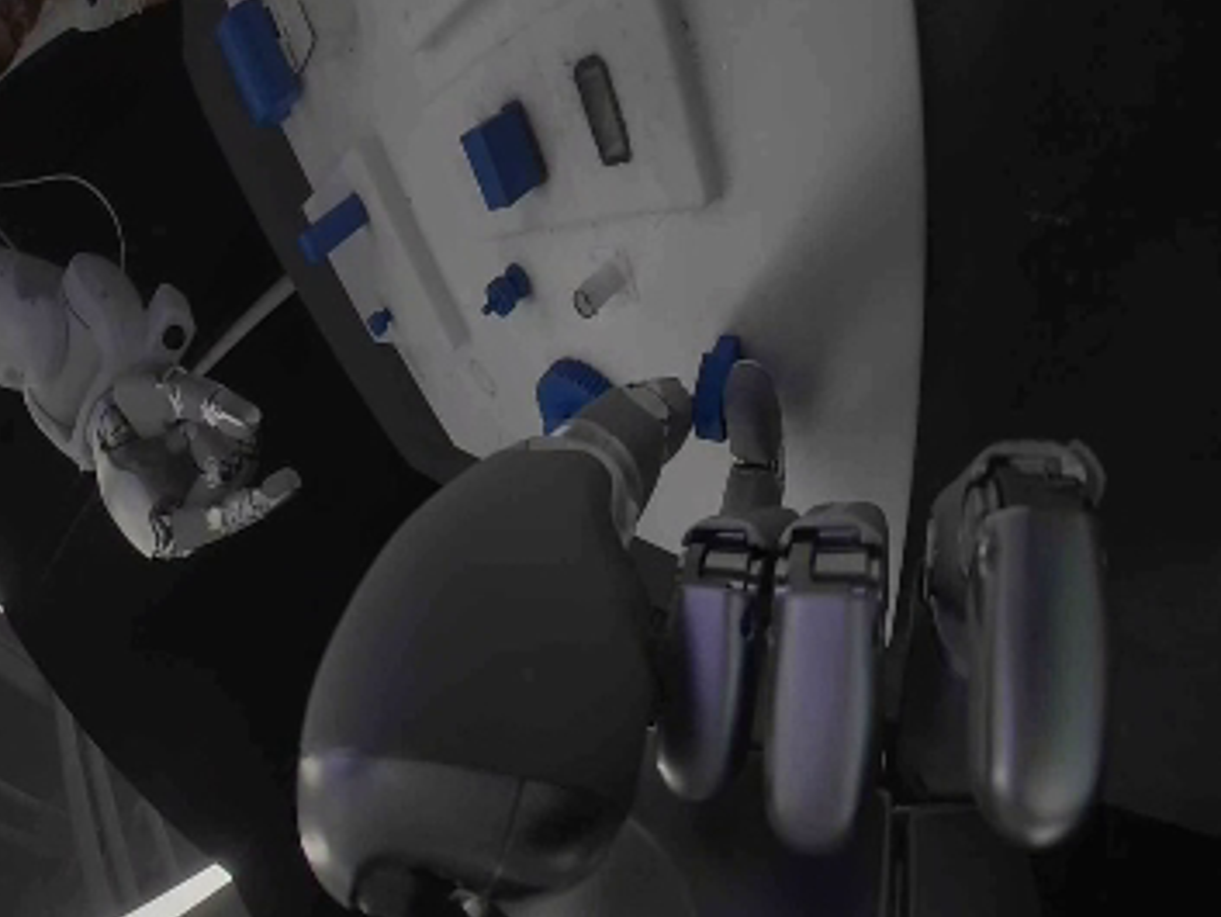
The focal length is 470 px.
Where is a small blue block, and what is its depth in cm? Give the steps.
Position in the image: (506, 164)
Edge pixels: (491, 121), (521, 199)
Span in the image = sqrt((521 - 491)**2 + (199 - 121)**2) = 84 px
Real span ~ 2.1 cm
Distance = focal length * real span / span in the image = 470 * 2.1 / 84 = 11.8 cm
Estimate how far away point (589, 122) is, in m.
0.12
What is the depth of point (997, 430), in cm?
11.0
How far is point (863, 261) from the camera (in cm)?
10.4
